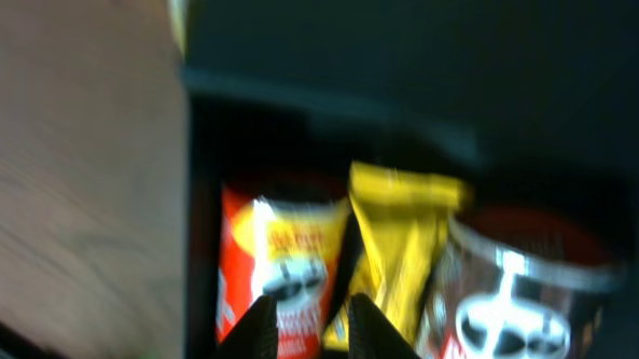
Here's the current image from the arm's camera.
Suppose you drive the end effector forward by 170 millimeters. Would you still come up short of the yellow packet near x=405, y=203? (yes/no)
no
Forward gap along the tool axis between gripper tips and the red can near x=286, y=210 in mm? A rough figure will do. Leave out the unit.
75
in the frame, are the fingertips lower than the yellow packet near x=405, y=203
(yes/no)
yes
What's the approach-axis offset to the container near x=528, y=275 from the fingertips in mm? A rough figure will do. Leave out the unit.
40
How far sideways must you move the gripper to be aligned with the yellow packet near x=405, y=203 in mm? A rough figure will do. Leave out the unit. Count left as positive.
-51
